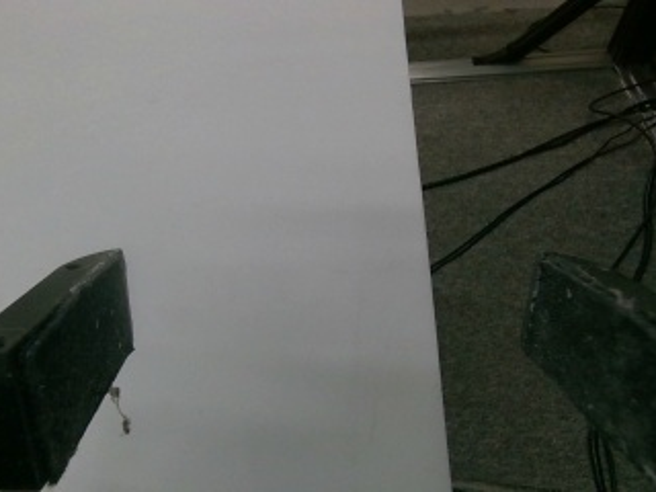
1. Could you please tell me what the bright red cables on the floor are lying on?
The cables are black, lying on grey carpet.
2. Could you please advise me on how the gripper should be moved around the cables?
Keep the gripper clear of the loose cables so that it doesn't snag or pull them.
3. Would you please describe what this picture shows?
Two dark, worn gripper fingers reach over a plain white surface, with a carpeted floor and some loose cables visible to the right.
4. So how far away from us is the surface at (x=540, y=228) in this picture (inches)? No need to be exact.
~40 inches.
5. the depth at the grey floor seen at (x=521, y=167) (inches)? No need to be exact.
~44 inches.
